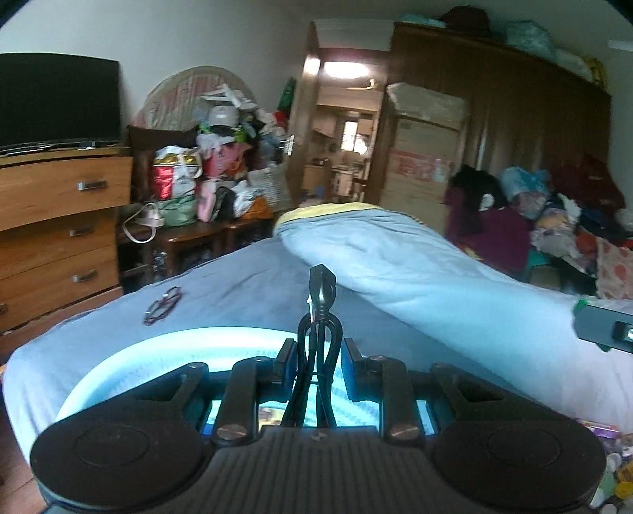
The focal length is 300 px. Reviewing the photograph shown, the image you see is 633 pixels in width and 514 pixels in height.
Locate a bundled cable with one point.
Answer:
[319, 340]

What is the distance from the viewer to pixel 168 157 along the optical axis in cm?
136.3

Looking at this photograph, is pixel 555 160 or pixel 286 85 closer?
pixel 555 160

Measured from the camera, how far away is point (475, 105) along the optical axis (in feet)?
5.721

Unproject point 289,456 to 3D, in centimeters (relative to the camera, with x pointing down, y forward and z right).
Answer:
(3.8, 5.3, -0.7)

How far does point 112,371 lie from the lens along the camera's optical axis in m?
0.236

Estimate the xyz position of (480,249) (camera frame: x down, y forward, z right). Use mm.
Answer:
(-158, 1624, 953)

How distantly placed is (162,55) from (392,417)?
2.108 metres

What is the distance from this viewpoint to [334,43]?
2401 mm

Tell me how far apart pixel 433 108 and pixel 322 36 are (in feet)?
5.930

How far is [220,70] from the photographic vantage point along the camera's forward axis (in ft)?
5.642

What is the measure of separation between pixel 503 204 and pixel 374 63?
2.120 m

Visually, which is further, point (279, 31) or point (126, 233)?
point (279, 31)

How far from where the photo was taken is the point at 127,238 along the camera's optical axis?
1.188 metres

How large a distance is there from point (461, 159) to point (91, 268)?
7.305ft

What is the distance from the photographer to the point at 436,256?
0.906 m

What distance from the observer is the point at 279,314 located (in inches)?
25.75

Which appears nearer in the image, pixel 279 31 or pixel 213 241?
pixel 213 241
